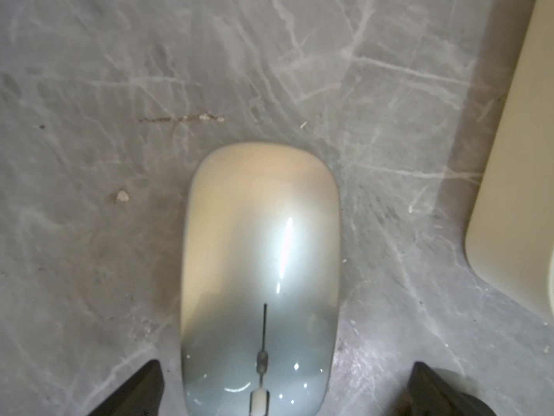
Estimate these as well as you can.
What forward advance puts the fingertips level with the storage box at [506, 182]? 3.6 cm.
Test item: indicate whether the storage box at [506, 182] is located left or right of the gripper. Right.
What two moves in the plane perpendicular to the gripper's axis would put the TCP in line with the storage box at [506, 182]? 8.8 cm to the right and 5.7 cm up.
